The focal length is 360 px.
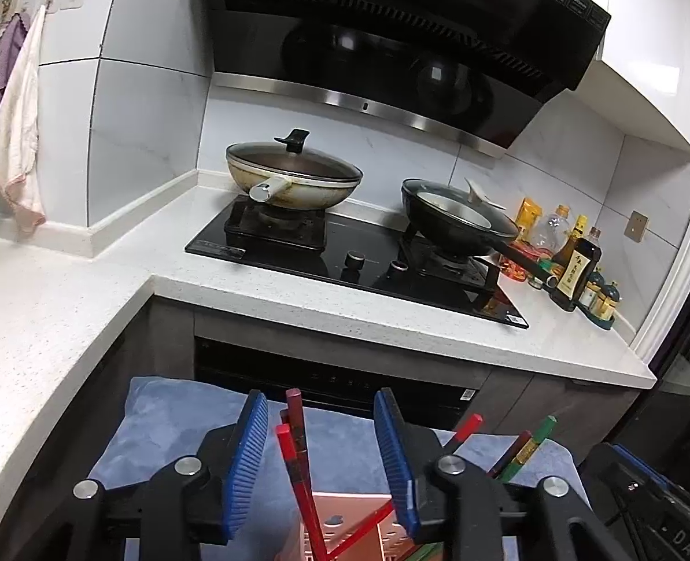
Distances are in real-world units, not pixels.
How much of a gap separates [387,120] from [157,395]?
36.89 inches

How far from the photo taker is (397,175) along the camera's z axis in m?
1.064

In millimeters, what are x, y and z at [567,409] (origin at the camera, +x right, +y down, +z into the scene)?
(588, 322, 754)

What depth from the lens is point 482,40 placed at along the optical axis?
60.6cm

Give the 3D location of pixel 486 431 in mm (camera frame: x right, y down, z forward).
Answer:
(353, 361, 769)

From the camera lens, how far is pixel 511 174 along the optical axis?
1.062m

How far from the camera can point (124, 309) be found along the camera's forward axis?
0.447 m

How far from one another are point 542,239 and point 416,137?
21.80 inches

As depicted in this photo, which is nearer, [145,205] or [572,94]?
[145,205]

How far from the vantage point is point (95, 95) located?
1.342ft

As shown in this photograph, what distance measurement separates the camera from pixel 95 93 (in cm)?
40.6

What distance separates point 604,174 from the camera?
104.7cm

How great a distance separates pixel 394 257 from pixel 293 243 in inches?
10.14

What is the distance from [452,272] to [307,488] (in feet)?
2.443

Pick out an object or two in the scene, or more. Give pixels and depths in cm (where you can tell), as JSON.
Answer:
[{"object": "black stove", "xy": [353, 259], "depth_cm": 70.8}, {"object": "blue mat", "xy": [180, 450]}]

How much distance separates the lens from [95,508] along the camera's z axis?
0.175ft

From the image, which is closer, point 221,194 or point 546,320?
point 546,320

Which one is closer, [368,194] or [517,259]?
[517,259]
